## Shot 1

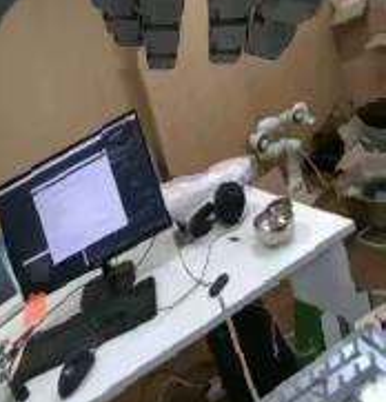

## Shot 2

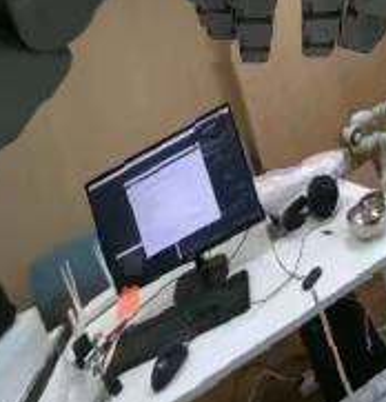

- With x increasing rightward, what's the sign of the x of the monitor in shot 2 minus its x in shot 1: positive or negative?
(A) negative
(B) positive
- (B) positive
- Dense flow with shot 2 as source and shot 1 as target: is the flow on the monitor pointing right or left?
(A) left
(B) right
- (A) left
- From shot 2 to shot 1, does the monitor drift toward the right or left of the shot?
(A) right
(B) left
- (B) left
